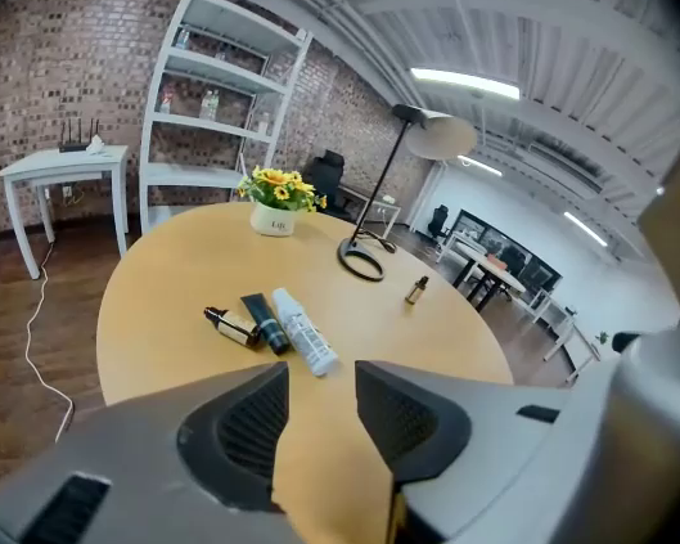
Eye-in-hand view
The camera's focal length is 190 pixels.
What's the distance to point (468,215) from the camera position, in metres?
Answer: It's 4.99 m away.
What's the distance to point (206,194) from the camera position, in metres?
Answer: It's 1.72 m away.
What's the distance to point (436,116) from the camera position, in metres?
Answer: It's 0.31 m away.
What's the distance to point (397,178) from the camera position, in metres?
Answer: It's 4.38 m away.
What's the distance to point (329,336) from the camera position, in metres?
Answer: It's 0.31 m away.
